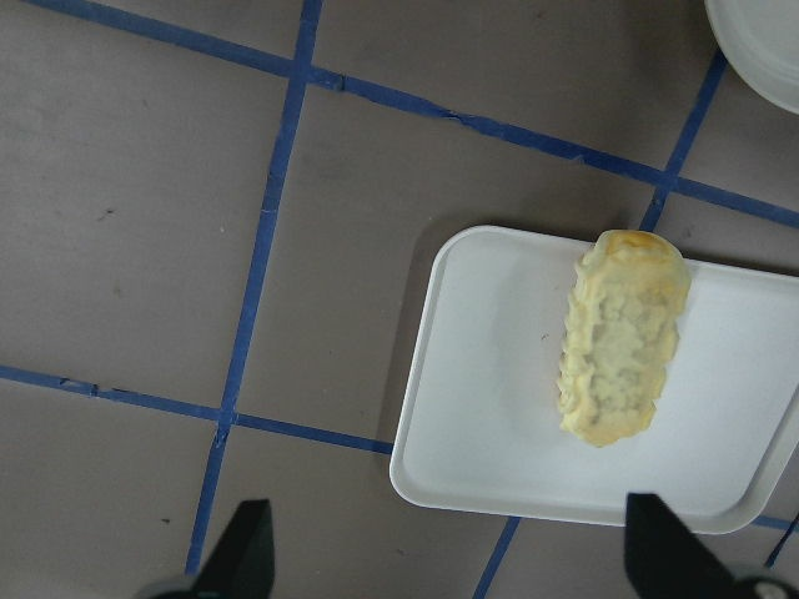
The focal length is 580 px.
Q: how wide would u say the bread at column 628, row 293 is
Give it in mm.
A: Around 67 mm.
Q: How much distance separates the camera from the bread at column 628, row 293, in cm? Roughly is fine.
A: Around 34 cm.
